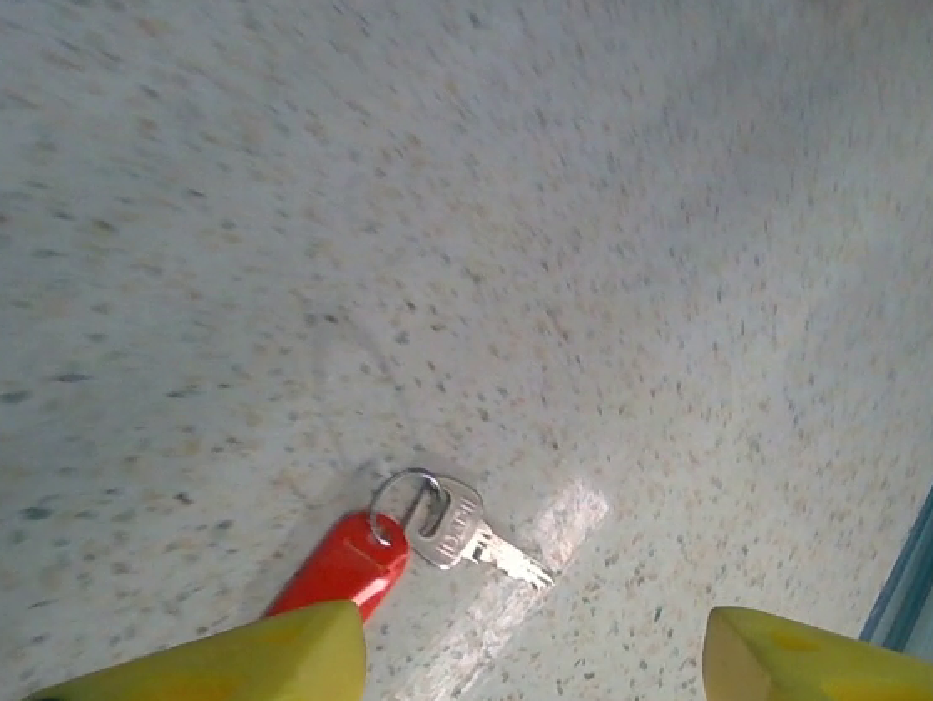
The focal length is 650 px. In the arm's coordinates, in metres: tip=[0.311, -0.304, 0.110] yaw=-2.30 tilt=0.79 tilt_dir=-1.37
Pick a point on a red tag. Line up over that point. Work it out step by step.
Red tag: pixel (341, 571)
Spot straight below the gripper: (354, 570)
Error right in the image ≈ -0.004 m
Error up in the image ≈ -0.001 m
Image right, in the arm's axes = (cos(yaw), sin(yaw)) = (cos(-2.30), sin(-2.30)) = (-0.666, -0.746)
Image up, in the arm's axes = (-sin(yaw), cos(yaw)) = (0.746, -0.666)
Move = error right × image right + error up × image up = -0.004 × (-0.666, -0.746) + (-0.001) × (0.746, -0.666) = (0.002, 0.004) m
Goal = tip + move = (0.311, -0.304) + (0.002, 0.004) = (0.313, -0.300) m
Distance to move = √(0.002² + 0.004²) = 0.004 m
Lined up to begin with (within 0.02 m)? 0.004 < 0.02, so yes
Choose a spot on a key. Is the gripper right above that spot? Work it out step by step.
Key: pixel (475, 549)
Spot straight below the gripper: (354, 570)
Error right in the image ≈ 0.037 m
Error up in the image ≈ 0.004 m
Image right, in the arm's axes = (cos(yaw), sin(yaw)) = (cos(-2.30), sin(-2.30)) = (-0.666, -0.746)
Image up, in the arm's axes = (-sin(yaw), cos(yaw)) = (0.746, -0.666)
Move = error right × image right + error up × image up = 0.037 × (-0.666, -0.746) + 0.004 × (0.746, -0.666) = (-0.022, -0.030) m
Goal = tip + move = (0.311, -0.304) + (-0.022, -0.030) = (0.289, -0.334) m
Distance to move = √((-0.022)² + (-0.030)²) = 0.037 m
Lined up (within 0.02 m)? 0.037 ≥ 0.02, so no
